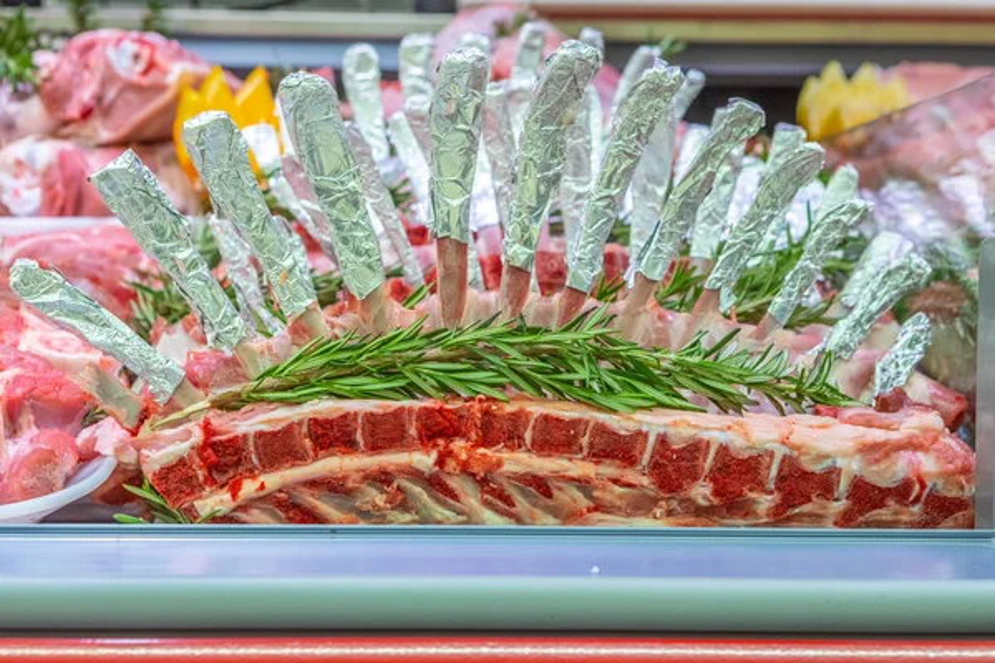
- Find the true width of the yellow bell pepper at x=229, y=103. No need to be exact.
- 8 cm
- Before I go further, how long is the herb garnish at x=536, y=368? No need to be exact.
- 28 cm
- Is the aluminum foil wrap at x=546, y=148 bigger than the marbled red meat at x=563, y=464, or the other way around?
- The marbled red meat
- What distance separates the herb garnish at x=536, y=368 from the camera? No need to be exact.
- 66 cm
